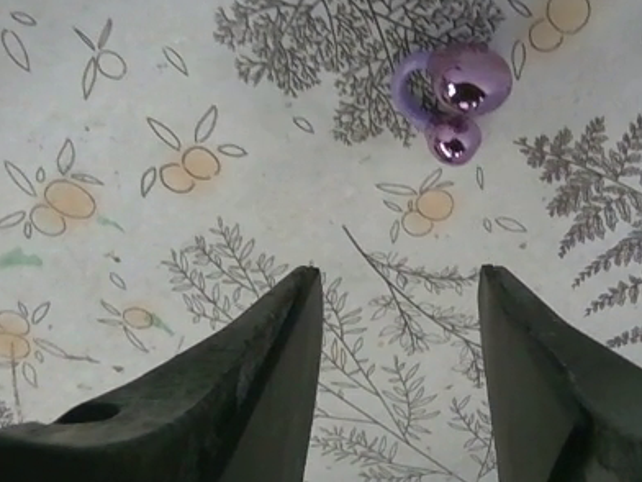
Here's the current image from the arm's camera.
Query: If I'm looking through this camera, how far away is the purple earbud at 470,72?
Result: 15.7 centimeters
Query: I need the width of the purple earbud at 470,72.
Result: 2.2 centimeters
